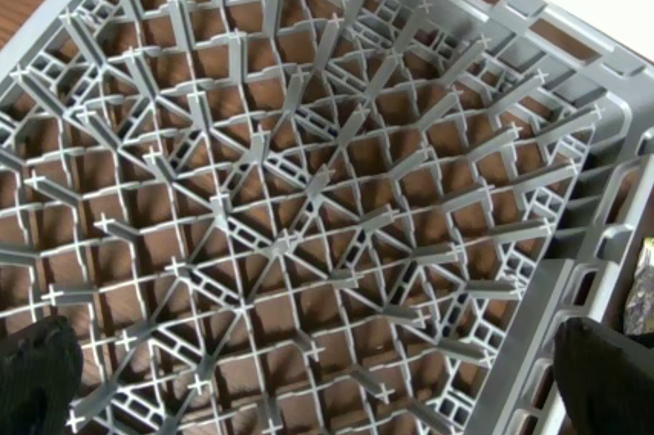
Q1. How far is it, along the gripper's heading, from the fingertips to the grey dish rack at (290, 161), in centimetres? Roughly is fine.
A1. 32 centimetres.

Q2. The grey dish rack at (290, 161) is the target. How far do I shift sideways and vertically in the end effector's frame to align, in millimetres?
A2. 20 millimetres to the left; 112 millimetres down.

